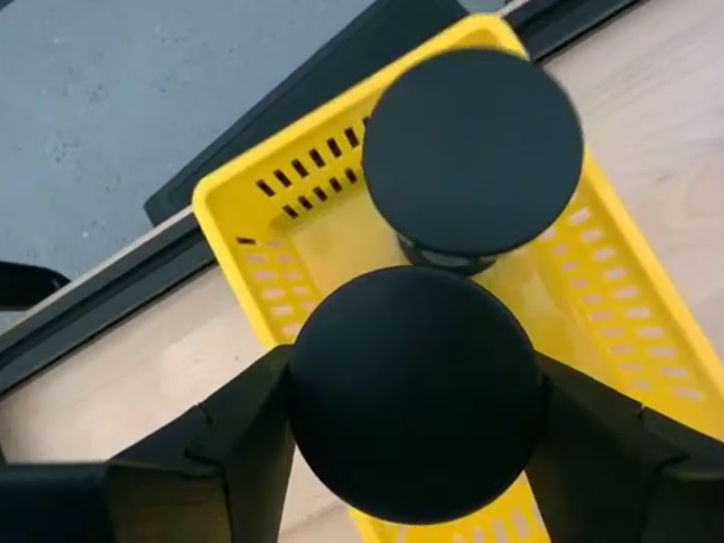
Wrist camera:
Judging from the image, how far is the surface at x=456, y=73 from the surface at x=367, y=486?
Somewhere around 8.2 cm.
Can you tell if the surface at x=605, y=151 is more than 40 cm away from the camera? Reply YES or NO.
NO
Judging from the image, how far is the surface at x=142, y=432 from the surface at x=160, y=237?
~8.5 cm
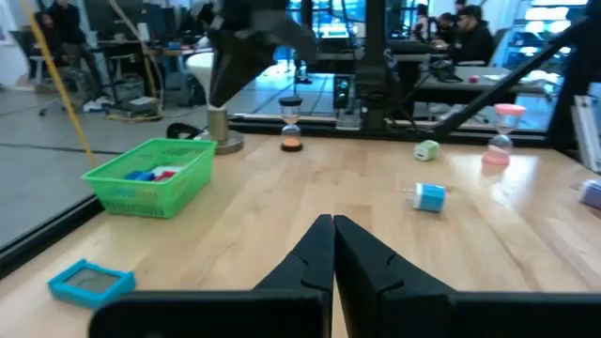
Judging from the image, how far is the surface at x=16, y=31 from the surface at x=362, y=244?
Somewhere around 626.9 cm.
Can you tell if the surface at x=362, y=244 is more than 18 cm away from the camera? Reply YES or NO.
NO
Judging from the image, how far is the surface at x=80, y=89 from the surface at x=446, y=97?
~482.5 cm
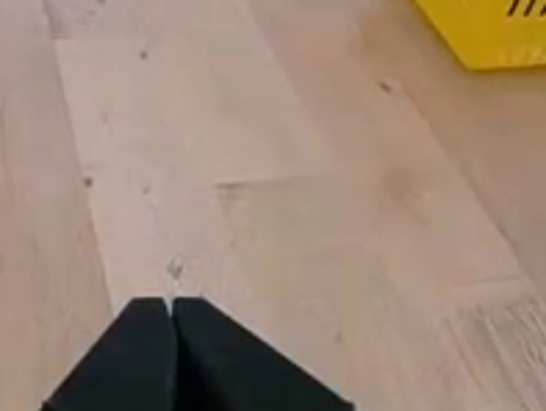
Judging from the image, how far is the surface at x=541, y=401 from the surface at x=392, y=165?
Somewhere around 10.4 cm.
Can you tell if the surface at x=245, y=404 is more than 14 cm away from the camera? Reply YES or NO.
NO
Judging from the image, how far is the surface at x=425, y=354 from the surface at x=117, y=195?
~11.4 cm
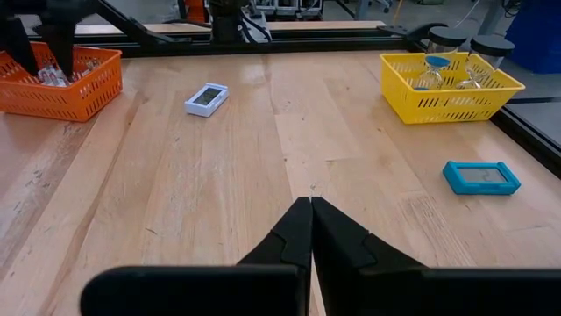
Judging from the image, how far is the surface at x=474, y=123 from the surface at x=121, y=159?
Somewhere around 45.4 cm.
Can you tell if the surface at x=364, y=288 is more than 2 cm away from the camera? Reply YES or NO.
YES
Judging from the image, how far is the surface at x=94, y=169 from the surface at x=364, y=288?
~33.3 cm
